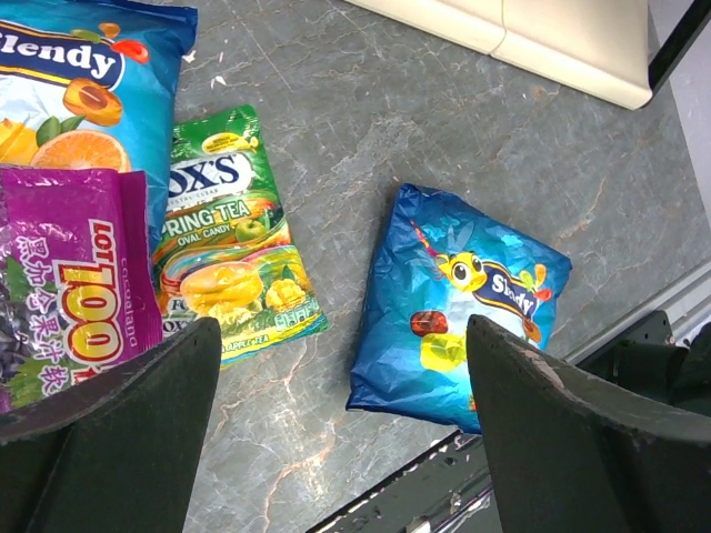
Q: Estimate how much forward motion is left before the fingertips come level with the magenta-purple candy bag at 14,304. Answer in cm.
A: The axial distance from the jaws to the magenta-purple candy bag at 14,304 is 2.8 cm.
Q: Say how far the tool tip is from the blue bag at 459,267. Answer in cm.
A: The distance separating the blue bag at 459,267 from the fingertips is 25.5 cm.
Q: Looking at the image, how far left or right of the fingertips is the magenta-purple candy bag at 14,304? Answer in cm.
A: The side-to-side move that centers the gripper on the magenta-purple candy bag at 14,304 is 12.8 cm left.
